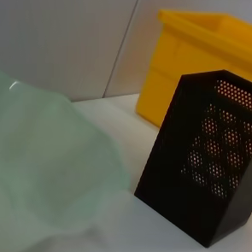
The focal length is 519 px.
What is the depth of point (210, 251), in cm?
38.2
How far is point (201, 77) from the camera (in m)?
0.401
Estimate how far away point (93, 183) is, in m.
0.351
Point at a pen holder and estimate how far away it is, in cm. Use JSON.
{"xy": [218, 156], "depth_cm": 36.7}
